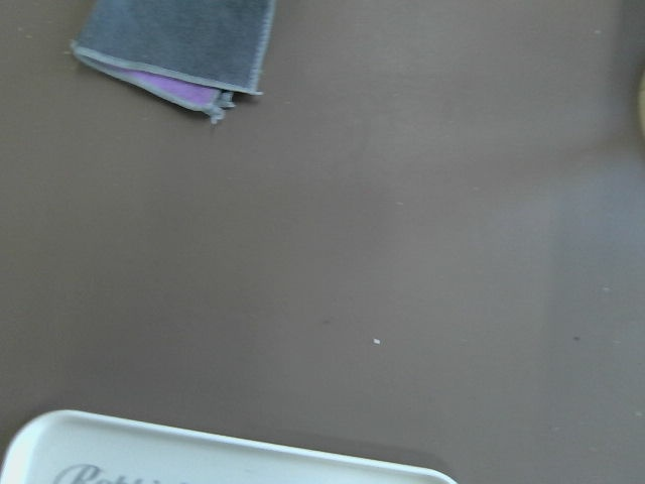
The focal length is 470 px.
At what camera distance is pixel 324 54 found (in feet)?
1.175

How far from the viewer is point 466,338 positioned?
1.104ft

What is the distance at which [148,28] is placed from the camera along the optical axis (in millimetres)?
341

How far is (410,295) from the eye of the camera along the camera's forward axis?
13.31 inches

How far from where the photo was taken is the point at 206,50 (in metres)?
0.342

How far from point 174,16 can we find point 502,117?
0.849 feet

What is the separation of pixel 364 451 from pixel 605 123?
1.012 feet

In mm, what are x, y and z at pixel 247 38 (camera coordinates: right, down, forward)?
(-57, -149, 345)

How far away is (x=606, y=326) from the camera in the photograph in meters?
0.344

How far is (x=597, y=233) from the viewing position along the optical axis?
35.3cm

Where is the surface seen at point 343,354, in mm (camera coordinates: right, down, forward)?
(14, 81, 330)

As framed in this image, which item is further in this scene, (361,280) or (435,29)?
(435,29)

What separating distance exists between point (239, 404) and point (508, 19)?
358mm

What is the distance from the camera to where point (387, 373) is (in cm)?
33.0

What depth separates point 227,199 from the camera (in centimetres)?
33.9

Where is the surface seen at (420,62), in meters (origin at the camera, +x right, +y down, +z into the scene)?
(0.075, -0.139, 0.362)

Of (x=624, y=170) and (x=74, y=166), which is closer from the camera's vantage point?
(x=74, y=166)

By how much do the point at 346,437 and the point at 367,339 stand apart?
68 millimetres

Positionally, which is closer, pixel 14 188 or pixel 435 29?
pixel 14 188

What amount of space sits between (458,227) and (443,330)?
3.01 inches

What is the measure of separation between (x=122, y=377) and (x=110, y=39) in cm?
24.1
